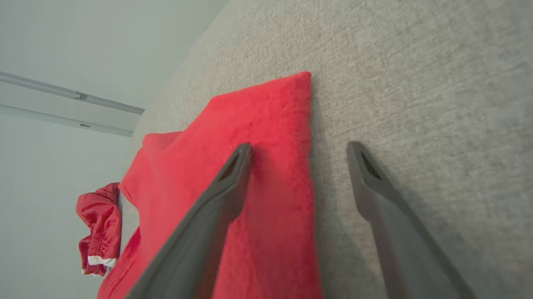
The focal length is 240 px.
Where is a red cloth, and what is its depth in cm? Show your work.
Pixel: (97, 209)
Edges: (97, 190), (102, 275)
Span in the image = sqrt((102 - 97)^2 + (275 - 190)^2) = 85 px
Actual span ≈ 15.7 cm
Depth = focal length * actual span / span in the image = 240 * 15.7 / 85 = 44.3 cm
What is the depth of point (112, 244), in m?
0.375
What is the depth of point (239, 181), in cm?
8.6
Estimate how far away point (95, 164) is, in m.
0.947
